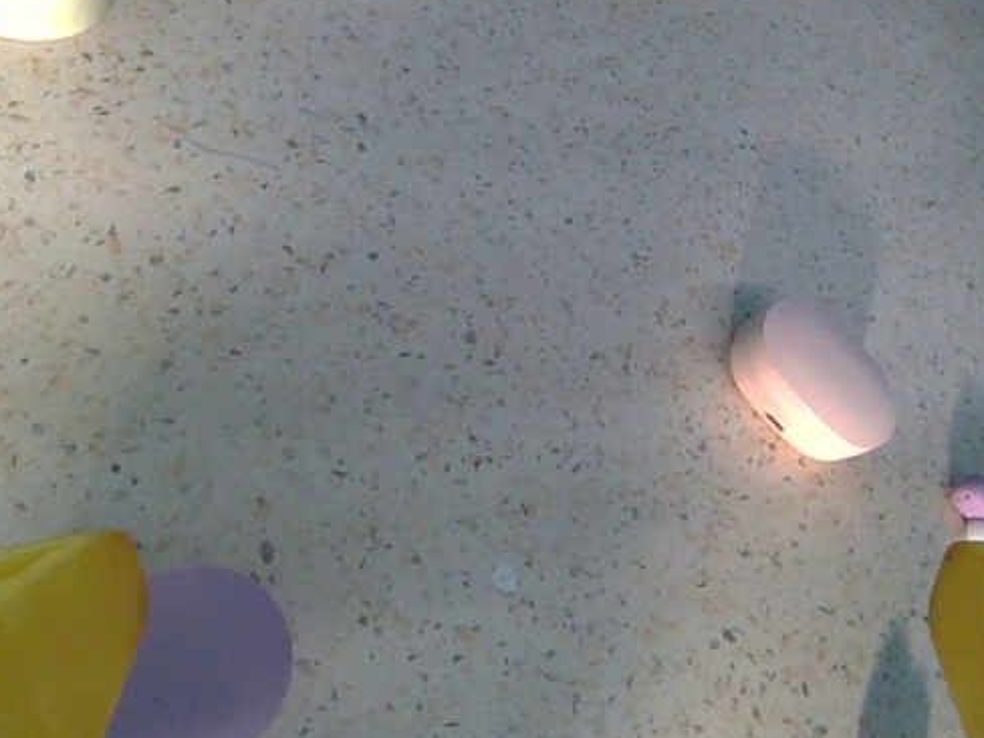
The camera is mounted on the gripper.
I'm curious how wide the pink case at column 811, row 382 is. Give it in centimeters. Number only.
5.7
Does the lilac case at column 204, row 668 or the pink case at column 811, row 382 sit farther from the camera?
pink case
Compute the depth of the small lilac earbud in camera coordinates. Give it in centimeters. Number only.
28.3
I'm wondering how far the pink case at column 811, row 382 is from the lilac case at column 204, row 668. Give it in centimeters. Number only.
19.3
